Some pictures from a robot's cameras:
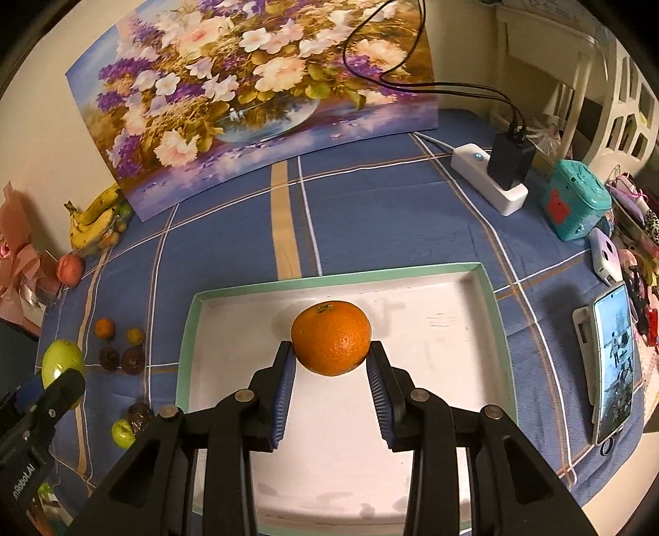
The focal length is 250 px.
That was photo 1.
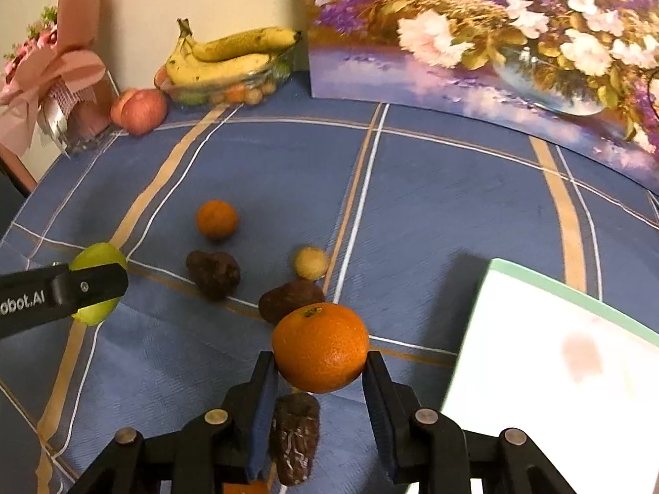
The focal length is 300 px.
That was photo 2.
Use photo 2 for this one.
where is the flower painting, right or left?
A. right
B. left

A. right

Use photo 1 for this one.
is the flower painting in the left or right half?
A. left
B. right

A. left

